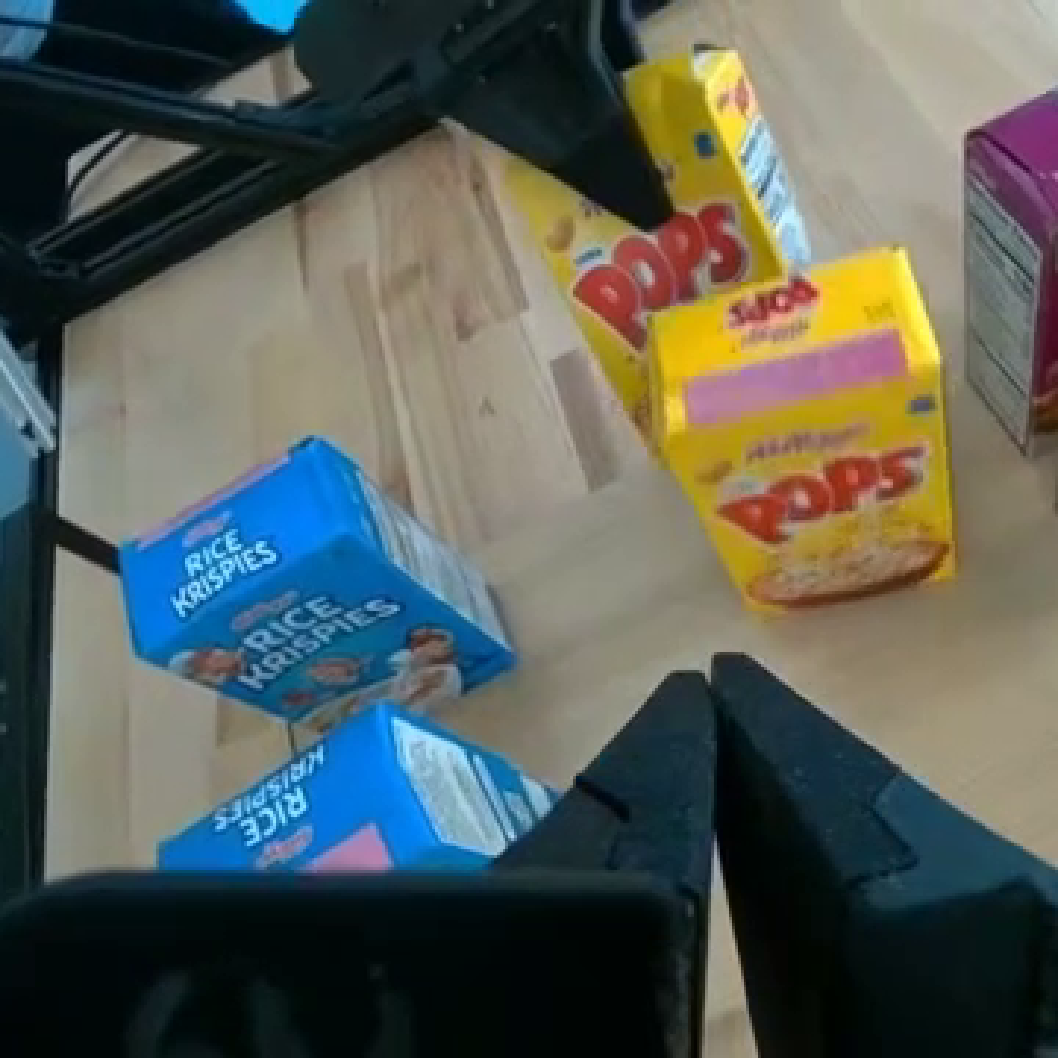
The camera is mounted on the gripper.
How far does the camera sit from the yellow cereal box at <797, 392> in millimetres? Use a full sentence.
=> The photo places the yellow cereal box at <797, 392> at a depth of 237 millimetres.
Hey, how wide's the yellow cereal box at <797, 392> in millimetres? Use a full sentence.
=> The width across the yellow cereal box at <797, 392> works out to 71 millimetres.
